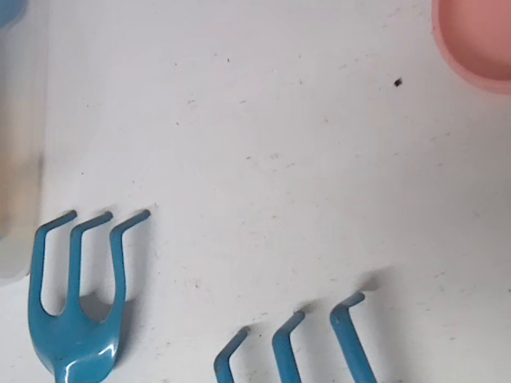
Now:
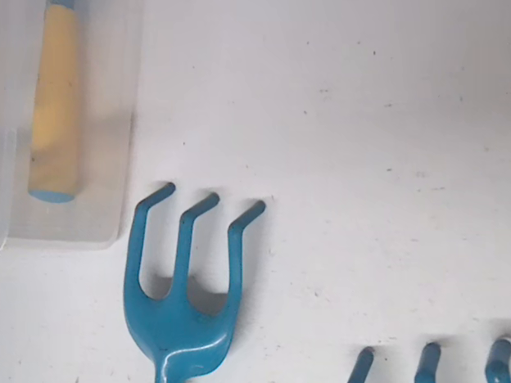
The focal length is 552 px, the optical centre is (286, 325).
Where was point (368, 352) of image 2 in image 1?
[244, 331]
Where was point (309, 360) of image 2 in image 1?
[193, 351]
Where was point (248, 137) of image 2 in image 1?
[132, 156]
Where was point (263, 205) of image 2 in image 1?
[147, 212]
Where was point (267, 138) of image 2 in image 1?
[147, 154]
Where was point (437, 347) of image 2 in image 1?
[302, 313]
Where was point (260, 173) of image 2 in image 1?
[145, 186]
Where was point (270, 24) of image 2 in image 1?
[144, 57]
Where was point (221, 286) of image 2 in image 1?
[111, 290]
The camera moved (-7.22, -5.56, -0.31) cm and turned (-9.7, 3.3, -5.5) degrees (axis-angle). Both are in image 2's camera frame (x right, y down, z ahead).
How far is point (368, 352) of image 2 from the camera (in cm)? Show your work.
In image 1: (244, 331)
Lens distortion: small
Without the rotation = (244, 331) rotated by (9.7, -3.3, 5.5) degrees = (215, 231)
Disparity in x = 215 - 368 = -153 px
Pixels from centre = 215 - 286 = -71 px
Depth = (focal length * move right - pixels from centre * move ahead) / disparity = (552 * (-7.22) - (-71) * (-0.31)) / (-153) = (-3985.44 - 22.01) / (-153) = -4007.45 / (-153) = 26.2 cm
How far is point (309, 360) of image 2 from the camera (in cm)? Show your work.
In image 1: (193, 351)
Lens distortion: small
Without the rotation = (193, 351) rotated by (9.7, -3.3, 5.5) degrees = (161, 246)
Disparity in x = 161 - 309 = -148 px
Pixels from centre = 161 - 286 = -125 px
Depth = (focal length * move right - pixels from centre * move ahead) / disparity = (552 * (-7.22) - (-125) * (-0.31)) / (-148) = (-3985.44 - 38.75) / (-148) = -4024.19 / (-148) = 27.2 cm
